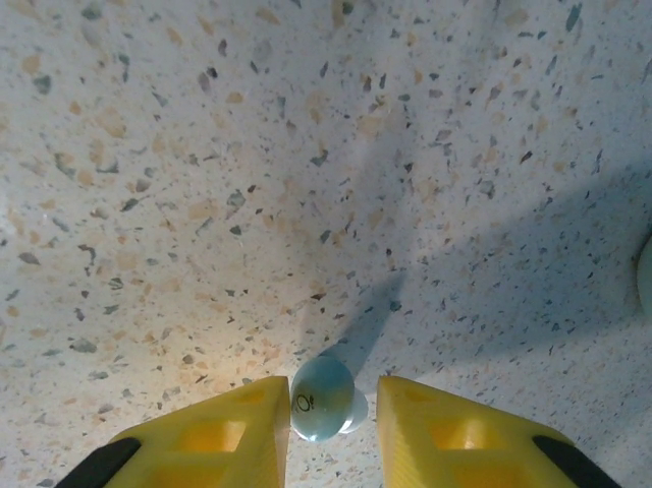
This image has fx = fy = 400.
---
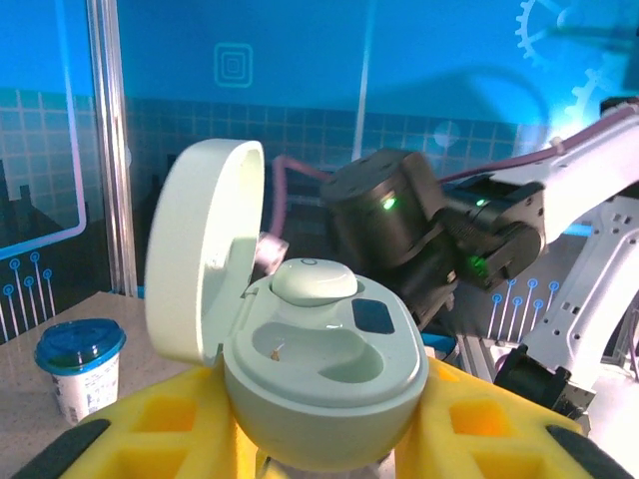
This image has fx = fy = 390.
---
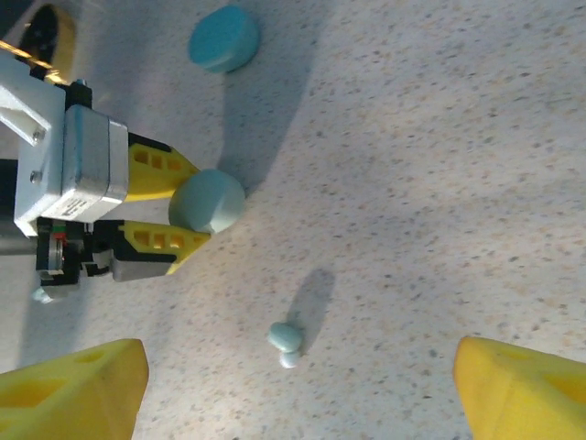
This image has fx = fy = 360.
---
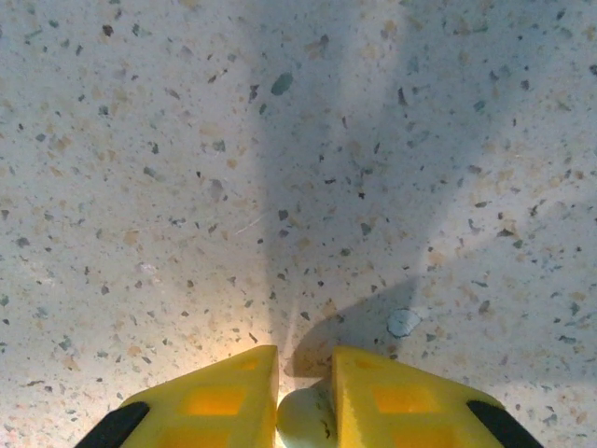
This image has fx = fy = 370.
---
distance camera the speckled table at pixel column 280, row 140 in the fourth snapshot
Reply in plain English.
From where the picture was taken, the speckled table at pixel column 280, row 140 in the fourth snapshot is about 84 millimeters away.
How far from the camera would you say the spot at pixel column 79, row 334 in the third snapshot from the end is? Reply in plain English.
The spot at pixel column 79, row 334 in the third snapshot from the end has a depth from the camera of 482 millimeters.
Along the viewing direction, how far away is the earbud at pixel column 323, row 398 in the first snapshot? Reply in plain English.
The estimated depth of the earbud at pixel column 323, row 398 in the first snapshot from the camera is 93 millimeters.
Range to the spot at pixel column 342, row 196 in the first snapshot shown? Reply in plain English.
The camera sees the spot at pixel column 342, row 196 in the first snapshot shown at a depth of 82 millimeters.
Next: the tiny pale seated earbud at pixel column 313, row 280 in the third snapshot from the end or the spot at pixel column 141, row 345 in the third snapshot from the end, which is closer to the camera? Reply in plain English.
Out of the tiny pale seated earbud at pixel column 313, row 280 in the third snapshot from the end and the spot at pixel column 141, row 345 in the third snapshot from the end, closest to the camera is the tiny pale seated earbud at pixel column 313, row 280 in the third snapshot from the end.
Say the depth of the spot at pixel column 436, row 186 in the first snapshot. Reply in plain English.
The spot at pixel column 436, row 186 in the first snapshot is at a depth of 90 millimeters.
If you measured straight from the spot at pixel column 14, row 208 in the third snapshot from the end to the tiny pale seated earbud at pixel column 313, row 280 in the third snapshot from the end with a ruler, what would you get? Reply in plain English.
The spot at pixel column 14, row 208 in the third snapshot from the end and the tiny pale seated earbud at pixel column 313, row 280 in the third snapshot from the end sit about 731 millimeters from each other.
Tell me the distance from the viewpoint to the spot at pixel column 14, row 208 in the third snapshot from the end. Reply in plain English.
The spot at pixel column 14, row 208 in the third snapshot from the end lies at roughly 626 millimeters from the camera.
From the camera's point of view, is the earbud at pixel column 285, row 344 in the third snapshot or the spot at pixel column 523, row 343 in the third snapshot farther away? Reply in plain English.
Checking the spot at pixel column 523, row 343 in the third snapshot against the earbud at pixel column 285, row 344 in the third snapshot, the farther from the camera turns out to be the earbud at pixel column 285, row 344 in the third snapshot.
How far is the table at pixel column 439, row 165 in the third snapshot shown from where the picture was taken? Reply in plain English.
From where the picture was taken, the table at pixel column 439, row 165 in the third snapshot shown is about 187 millimeters away.
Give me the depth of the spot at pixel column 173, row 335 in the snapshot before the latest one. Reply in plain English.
The photo places the spot at pixel column 173, row 335 in the snapshot before the latest one at a depth of 287 millimeters.
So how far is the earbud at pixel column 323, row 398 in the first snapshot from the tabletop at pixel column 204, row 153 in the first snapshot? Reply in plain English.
The distance from the earbud at pixel column 323, row 398 in the first snapshot to the tabletop at pixel column 204, row 153 in the first snapshot is 61 millimeters.
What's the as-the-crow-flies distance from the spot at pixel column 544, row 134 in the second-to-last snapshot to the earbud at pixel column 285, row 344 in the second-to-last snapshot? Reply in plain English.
As the crow flies, the spot at pixel column 544, row 134 in the second-to-last snapshot to the earbud at pixel column 285, row 344 in the second-to-last snapshot is 172 millimeters.
